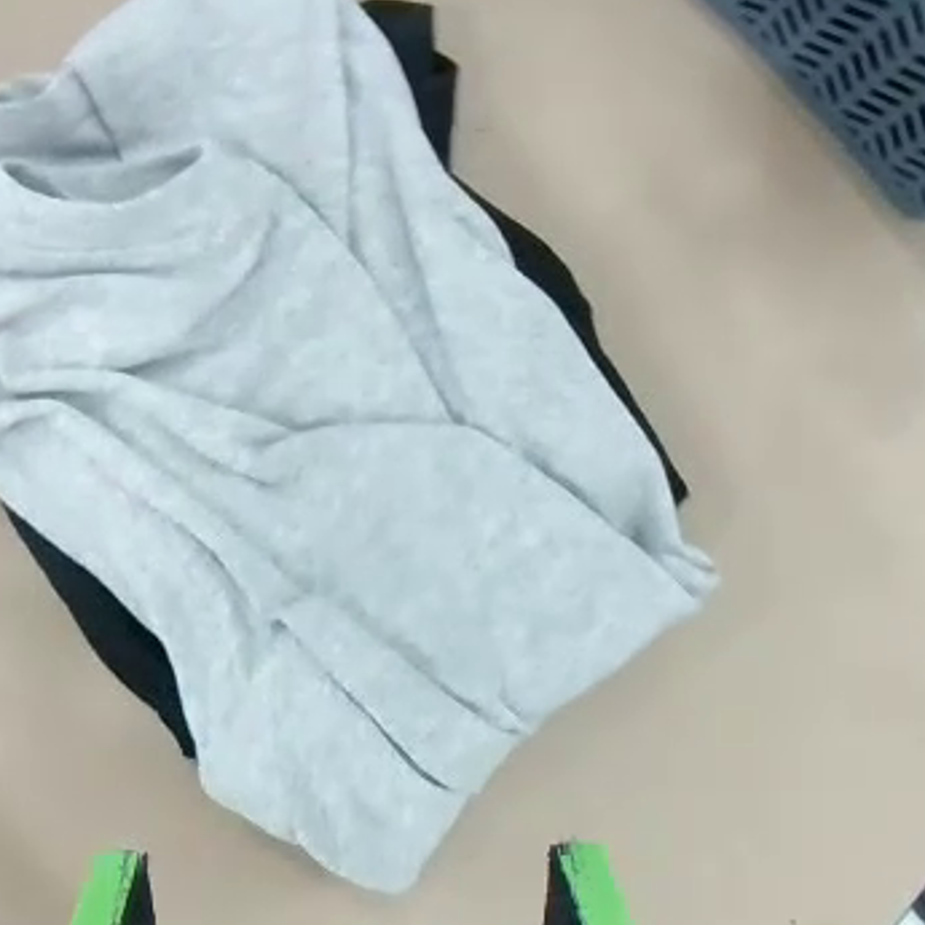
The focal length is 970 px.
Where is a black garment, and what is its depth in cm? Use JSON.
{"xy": [92, 615], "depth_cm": 31.8}
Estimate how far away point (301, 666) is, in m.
0.299
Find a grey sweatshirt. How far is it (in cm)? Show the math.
Pixel: (304, 470)
Opposite edges: (83, 564), (524, 274)
Apparent span = √((524 − 83)² + (564 − 274)²) = 528 px
True span ≈ 17.6 cm
Depth = focal length × true span / apparent span = 970 × 17.6 / 528 = 32.3 cm
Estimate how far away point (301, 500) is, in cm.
30.6
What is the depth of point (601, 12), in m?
0.373
